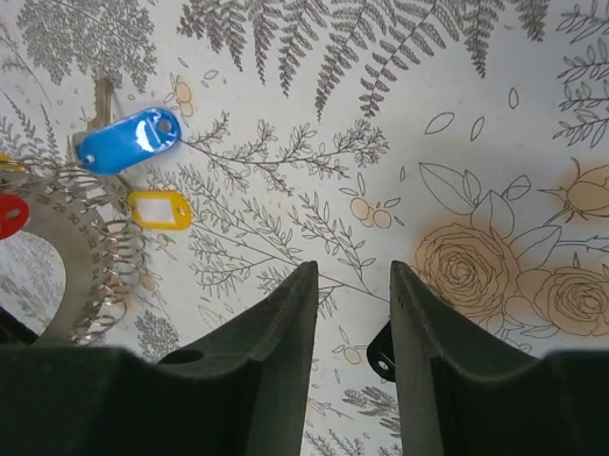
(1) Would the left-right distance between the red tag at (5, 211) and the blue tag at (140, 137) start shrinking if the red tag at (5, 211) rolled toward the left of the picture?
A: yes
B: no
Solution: B: no
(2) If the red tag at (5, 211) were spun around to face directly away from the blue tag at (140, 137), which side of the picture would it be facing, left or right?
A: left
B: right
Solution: A: left
